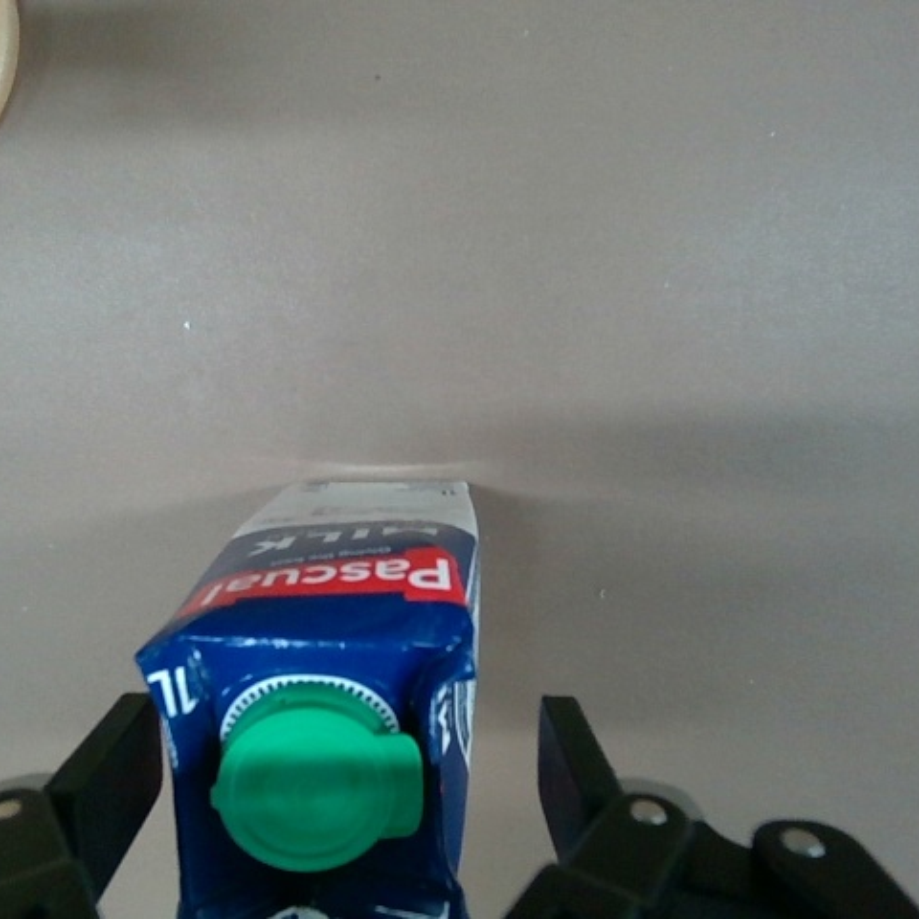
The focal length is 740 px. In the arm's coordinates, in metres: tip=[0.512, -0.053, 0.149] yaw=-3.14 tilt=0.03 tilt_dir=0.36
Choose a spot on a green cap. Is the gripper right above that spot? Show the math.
Green cap: pixel (318, 784)
Spot straight below the gripper: (348, 748)
Gap right in the picture ≈ -0.001 m
Gap up in the picture ≈ 0.013 m (measured parallel to the ground, though from here the point appears below the landing spot)
Picture right, in the arm's axes = (cos(yaw), sin(yaw)) = (cos(-3.14), sin(-3.14)) = (-1.000, -0.002)
Picture up, in the arm's axes = (-sin(yaw), cos(yaw)) = (0.002, -1.000)
Move = gap right · picture right + gap up · picture up = -0.001 · (-1.000, -0.002) + 0.013 · (0.002, -1.000) = (0.001, -0.013) m
Goal = tip + move = (0.512, -0.053) + (0.001, -0.013) = (0.513, -0.066) m
Distance to move = √(0.001² + (-0.013)²) = 0.013 m
Lined up (within 0.02 m)? 0.013 < 0.02, so yes
